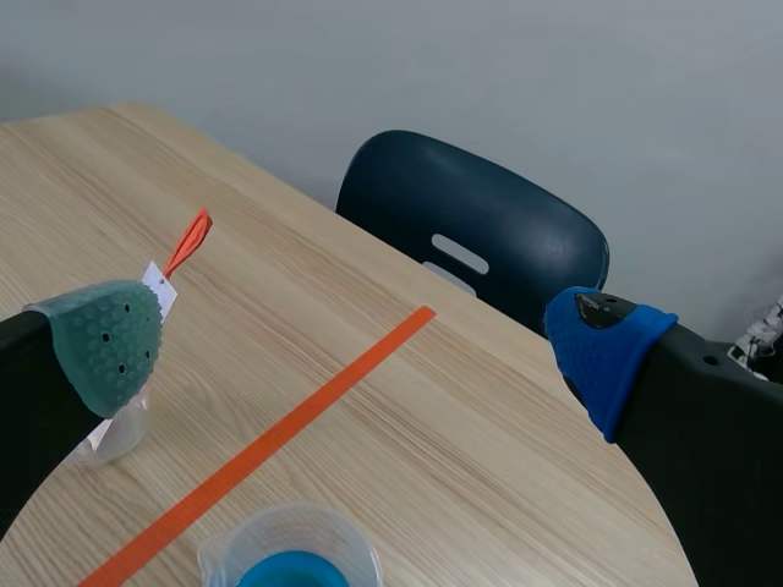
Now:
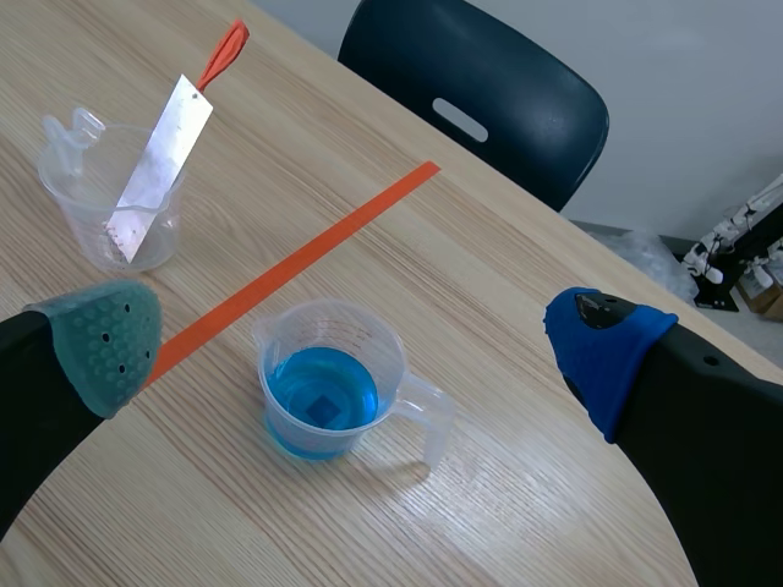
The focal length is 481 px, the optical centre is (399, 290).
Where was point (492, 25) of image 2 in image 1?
[482, 164]
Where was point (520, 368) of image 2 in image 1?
[534, 551]
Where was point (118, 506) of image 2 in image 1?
out of view
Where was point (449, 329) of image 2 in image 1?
[448, 505]
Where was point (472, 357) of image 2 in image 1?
[476, 541]
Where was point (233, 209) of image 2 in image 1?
[213, 378]
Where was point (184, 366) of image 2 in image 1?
[137, 579]
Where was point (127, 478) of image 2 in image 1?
out of view
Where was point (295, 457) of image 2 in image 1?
out of view
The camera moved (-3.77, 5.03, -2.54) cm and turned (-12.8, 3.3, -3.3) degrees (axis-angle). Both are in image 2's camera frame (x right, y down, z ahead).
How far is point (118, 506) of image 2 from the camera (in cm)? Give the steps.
Same point in image 1: out of view, so can't triangulate
Depth by eye ~ 29.5 cm
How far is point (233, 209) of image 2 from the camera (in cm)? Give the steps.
Same point in image 1: (213, 378)
Lens distortion: small
Corrected for the turn = (213, 378) rotated by (12.8, -3.3, 3.3) degrees = (181, 259)
Shift in x = 181 - 233 = -52 px
Pixels from centre = 181 - 399 = -218 px
Depth = (focal length * move right - pixels from centre * move ahead) / shift = (481 * (-3.77) - (-218) * (-2.54)) / (-52) = (-1813.37 - 553.72) / (-52) = -2367.09 / (-52) = 45.5 cm
